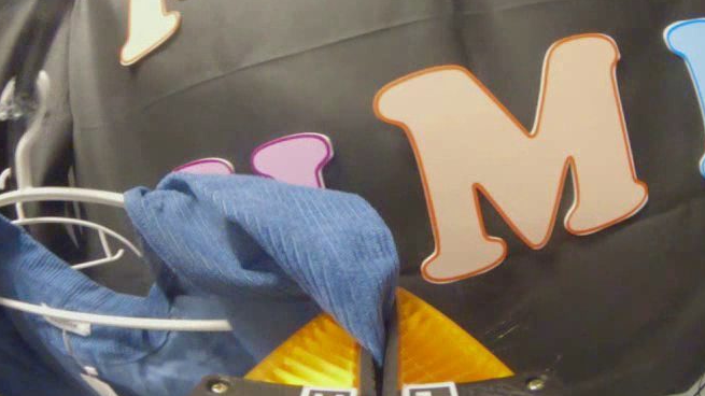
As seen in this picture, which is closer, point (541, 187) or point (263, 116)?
point (541, 187)

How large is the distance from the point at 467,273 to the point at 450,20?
38.3 centimetres

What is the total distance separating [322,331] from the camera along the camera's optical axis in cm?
11.2

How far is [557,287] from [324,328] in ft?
1.401

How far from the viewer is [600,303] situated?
397 millimetres

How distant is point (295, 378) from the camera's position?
0.086 meters

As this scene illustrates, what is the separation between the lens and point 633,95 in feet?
1.098

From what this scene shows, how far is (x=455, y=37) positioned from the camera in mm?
386

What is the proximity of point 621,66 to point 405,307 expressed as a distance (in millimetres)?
467

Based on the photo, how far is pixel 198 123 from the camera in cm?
49.2

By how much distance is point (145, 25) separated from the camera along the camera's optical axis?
49.8cm

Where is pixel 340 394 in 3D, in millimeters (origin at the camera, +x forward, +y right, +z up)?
(73, -4, -56)

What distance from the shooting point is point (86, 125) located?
1.848ft

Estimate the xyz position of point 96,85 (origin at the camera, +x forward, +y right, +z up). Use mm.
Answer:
(545, -550, 237)

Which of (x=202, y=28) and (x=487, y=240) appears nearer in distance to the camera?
(x=487, y=240)

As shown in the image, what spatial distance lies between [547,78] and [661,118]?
19.7 cm
